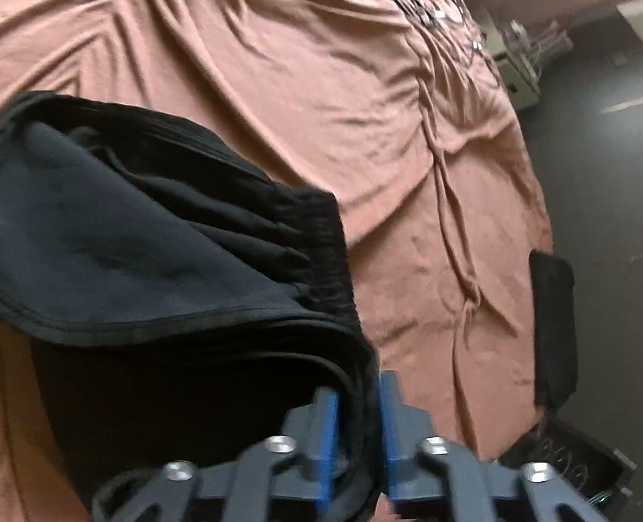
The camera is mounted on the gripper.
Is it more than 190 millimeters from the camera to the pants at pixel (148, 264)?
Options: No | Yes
No
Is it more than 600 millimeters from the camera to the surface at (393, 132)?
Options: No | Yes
No
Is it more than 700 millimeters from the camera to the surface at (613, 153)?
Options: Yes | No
Yes
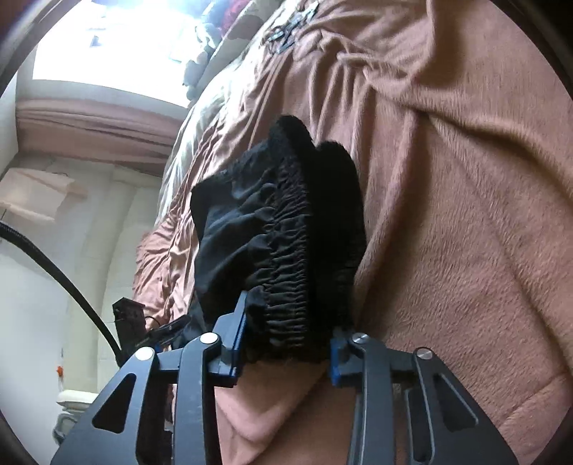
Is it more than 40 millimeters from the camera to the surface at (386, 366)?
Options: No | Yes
Yes
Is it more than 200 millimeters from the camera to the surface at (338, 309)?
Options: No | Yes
No
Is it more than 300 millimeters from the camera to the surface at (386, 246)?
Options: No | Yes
No
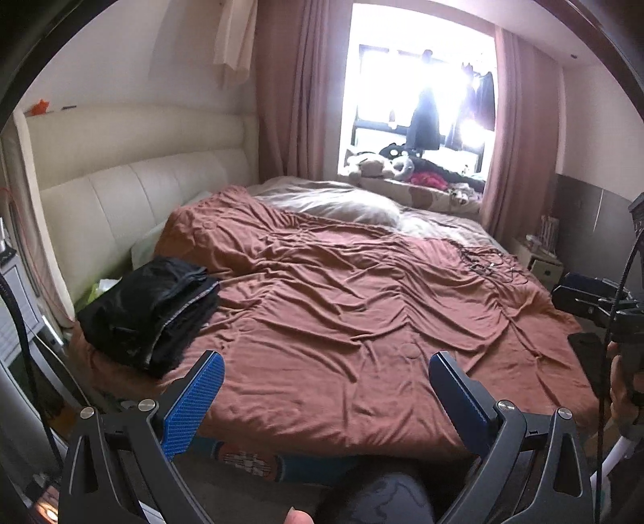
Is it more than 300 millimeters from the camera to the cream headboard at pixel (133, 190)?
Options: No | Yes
Yes
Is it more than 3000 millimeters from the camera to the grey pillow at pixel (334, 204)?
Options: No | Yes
No
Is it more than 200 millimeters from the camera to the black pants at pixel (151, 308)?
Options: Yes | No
Yes
